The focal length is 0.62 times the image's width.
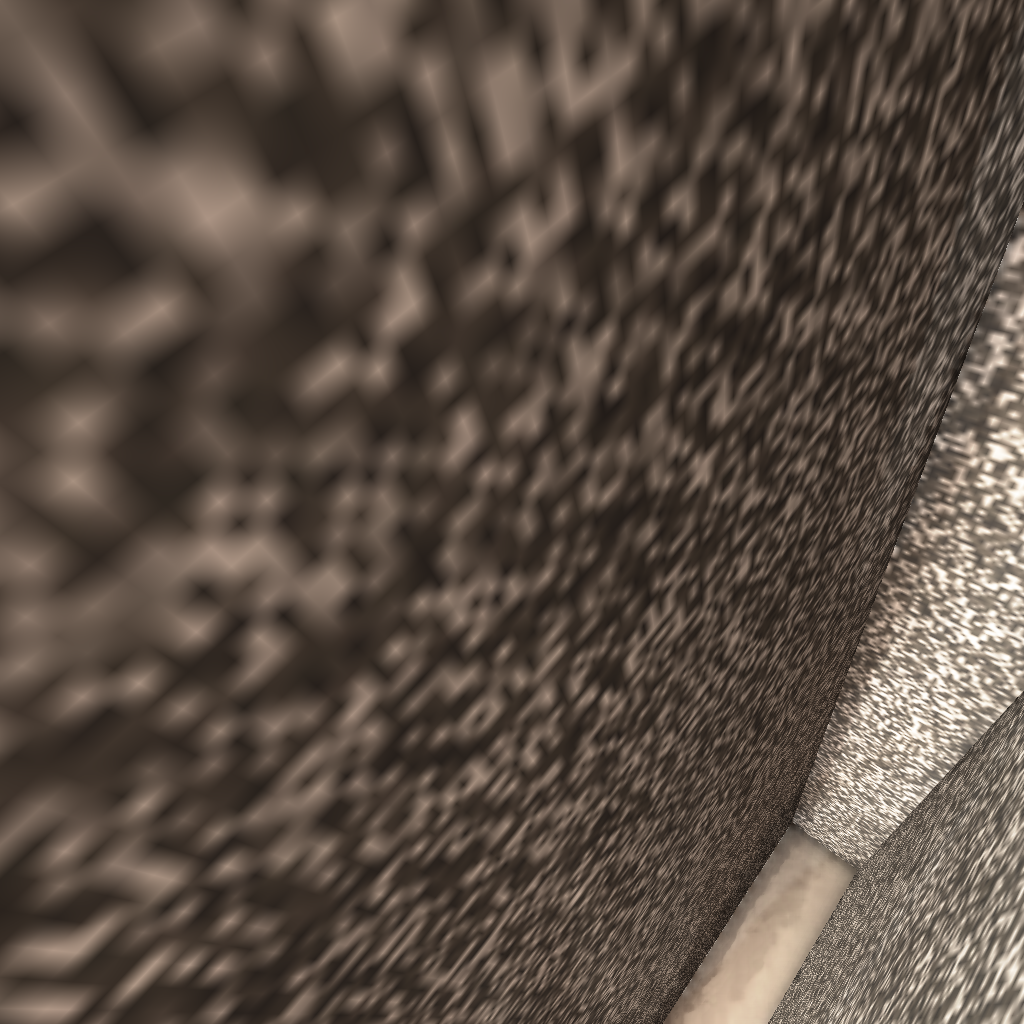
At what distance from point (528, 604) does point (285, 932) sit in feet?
0.260

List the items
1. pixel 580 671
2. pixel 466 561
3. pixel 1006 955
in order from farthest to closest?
pixel 1006 955 > pixel 580 671 > pixel 466 561

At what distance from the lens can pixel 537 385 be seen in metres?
0.109

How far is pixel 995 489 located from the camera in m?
0.442

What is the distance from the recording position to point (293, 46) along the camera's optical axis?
6.1 cm

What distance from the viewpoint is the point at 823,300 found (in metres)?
0.185

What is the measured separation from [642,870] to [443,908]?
0.758 feet

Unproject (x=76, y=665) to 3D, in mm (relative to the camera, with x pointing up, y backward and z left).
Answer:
(-17, -72, 48)

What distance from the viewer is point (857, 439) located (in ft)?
0.942

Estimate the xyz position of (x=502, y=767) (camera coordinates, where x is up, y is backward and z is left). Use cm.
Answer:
(-6.5, -16.7, 0.2)

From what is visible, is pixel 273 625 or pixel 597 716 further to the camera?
pixel 597 716

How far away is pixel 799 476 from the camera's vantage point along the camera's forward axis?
0.809 ft

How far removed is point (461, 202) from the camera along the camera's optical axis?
0.269 feet

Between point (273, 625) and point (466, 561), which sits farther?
point (466, 561)

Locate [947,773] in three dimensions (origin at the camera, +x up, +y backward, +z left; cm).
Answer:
(-29.7, -74.5, -49.5)

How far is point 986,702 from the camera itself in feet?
1.997

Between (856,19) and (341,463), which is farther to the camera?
(856,19)

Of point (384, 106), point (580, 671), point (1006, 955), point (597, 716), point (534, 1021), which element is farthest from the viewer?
point (534, 1021)

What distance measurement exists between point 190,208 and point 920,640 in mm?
704

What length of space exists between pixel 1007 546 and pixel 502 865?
0.454m

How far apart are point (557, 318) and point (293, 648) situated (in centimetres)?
6.5

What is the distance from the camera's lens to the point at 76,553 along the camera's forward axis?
0.219ft

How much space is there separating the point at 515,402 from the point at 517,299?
0.67 inches
